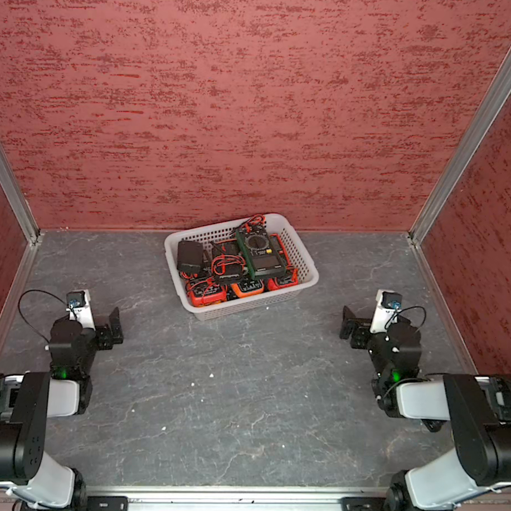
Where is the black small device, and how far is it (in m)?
(189, 256), 1.061 m
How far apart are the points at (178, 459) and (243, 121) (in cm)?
77.8
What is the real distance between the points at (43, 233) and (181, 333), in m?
0.56
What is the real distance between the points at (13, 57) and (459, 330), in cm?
127.4
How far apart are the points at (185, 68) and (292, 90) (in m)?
0.25
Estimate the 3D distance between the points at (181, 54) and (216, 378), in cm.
71.8
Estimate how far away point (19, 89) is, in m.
0.93
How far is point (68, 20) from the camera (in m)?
0.81
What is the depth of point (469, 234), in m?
1.04
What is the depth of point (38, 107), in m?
0.96
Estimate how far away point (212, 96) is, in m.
0.93
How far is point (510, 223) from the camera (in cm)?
89.8
